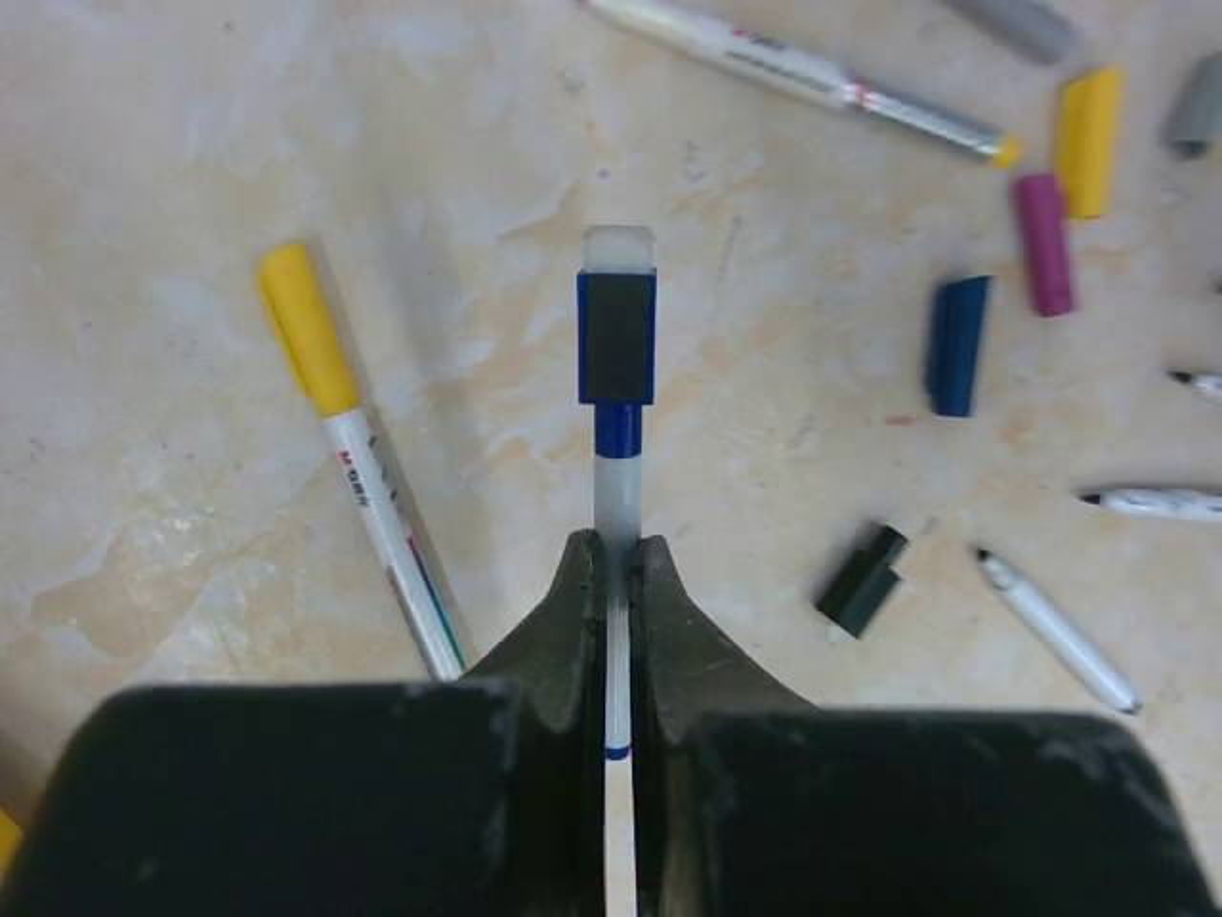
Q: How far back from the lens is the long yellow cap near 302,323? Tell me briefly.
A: The long yellow cap near 302,323 has a depth from the camera of 18.1 centimetres.
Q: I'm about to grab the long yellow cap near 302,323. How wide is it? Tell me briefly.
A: To fit around the long yellow cap near 302,323, the fingers should spread 1.4 centimetres.
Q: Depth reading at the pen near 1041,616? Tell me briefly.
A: The depth of the pen near 1041,616 is 23.9 centimetres.
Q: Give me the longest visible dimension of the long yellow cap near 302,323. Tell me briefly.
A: The maximum extent of the long yellow cap near 302,323 is roughly 4.1 centimetres.
